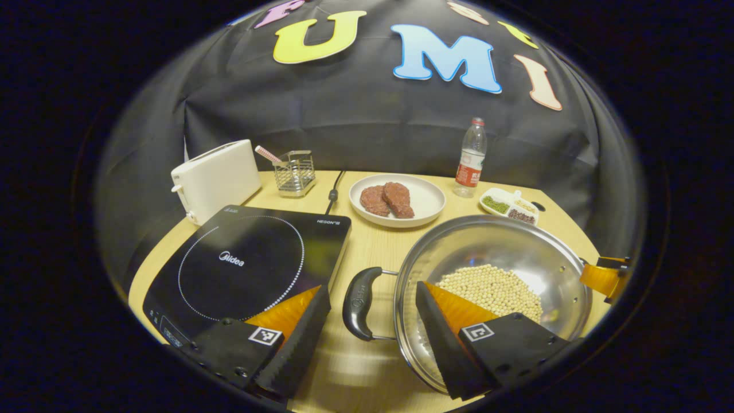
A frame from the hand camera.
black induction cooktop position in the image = (246, 264)
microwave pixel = no microwave in this image
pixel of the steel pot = (488, 241)
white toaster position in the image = (215, 179)
